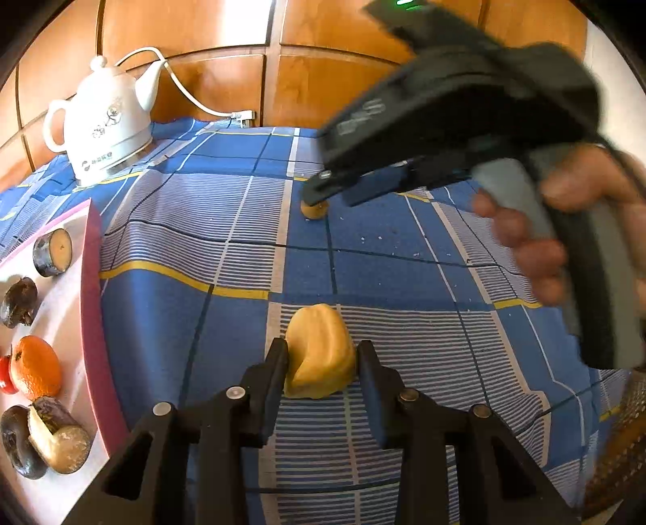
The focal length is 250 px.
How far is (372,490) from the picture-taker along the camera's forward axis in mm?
80

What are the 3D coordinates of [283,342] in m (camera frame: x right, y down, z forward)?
(-0.017, 0.028, 0.109)

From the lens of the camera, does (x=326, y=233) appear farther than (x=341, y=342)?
Yes

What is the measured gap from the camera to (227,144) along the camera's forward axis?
11.61 inches

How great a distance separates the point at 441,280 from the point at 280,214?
0.477ft

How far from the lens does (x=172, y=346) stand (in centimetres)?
10.3

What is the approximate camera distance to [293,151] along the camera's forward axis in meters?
0.30

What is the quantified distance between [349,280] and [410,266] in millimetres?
56

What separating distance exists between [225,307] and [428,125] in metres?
0.14

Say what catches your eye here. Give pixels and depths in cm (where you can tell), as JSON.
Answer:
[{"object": "pink tray", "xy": [91, 291]}, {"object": "blue checked tablecloth", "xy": [396, 250], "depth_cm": 19.8}]

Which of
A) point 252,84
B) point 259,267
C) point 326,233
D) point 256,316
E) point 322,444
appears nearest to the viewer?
point 322,444

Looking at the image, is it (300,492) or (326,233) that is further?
(326,233)

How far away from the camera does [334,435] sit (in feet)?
0.33

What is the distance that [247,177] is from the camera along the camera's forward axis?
23.9cm

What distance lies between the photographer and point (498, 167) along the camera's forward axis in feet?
0.24

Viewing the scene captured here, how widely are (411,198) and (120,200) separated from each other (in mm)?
328

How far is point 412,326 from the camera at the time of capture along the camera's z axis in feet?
0.49

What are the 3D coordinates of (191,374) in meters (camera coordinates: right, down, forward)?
(-0.061, 0.044, 0.100)
